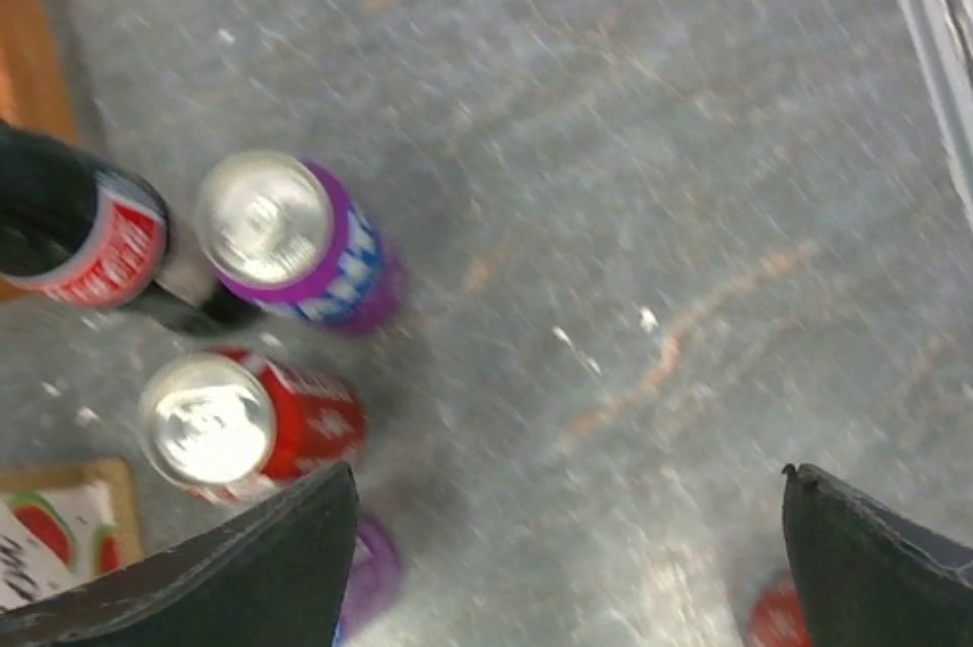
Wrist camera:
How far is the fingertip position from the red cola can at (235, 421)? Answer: 8.1 inches.
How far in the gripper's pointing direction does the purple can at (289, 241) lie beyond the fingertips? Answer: 6.5 inches.
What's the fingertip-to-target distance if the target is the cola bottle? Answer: 9.1 inches.
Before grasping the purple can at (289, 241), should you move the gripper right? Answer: No.
